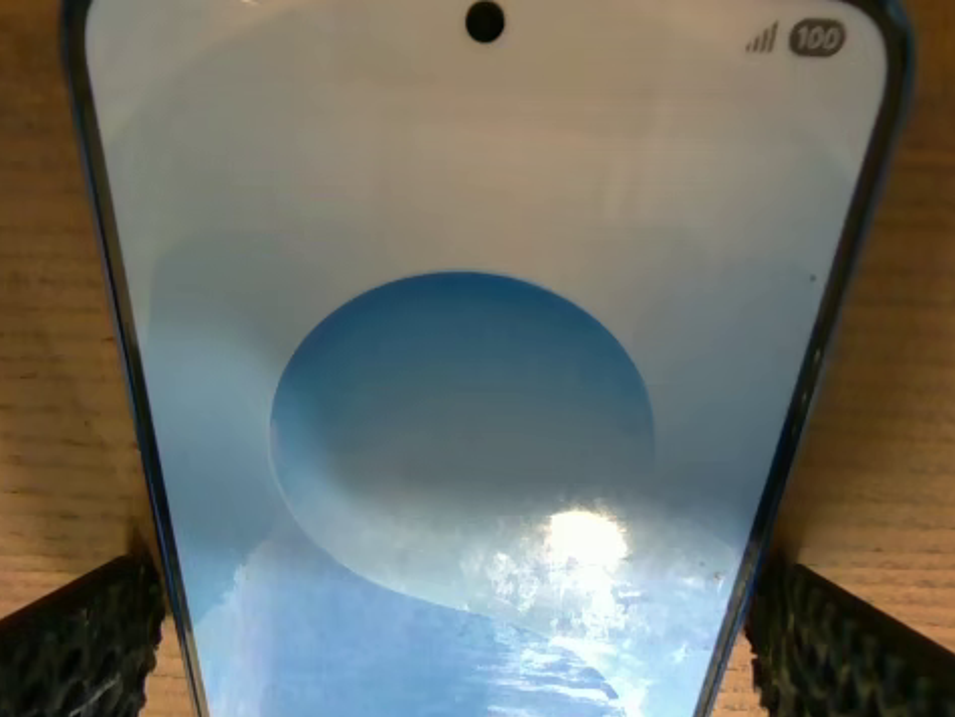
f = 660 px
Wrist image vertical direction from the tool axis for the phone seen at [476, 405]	Up.
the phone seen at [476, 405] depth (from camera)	0.07 m.
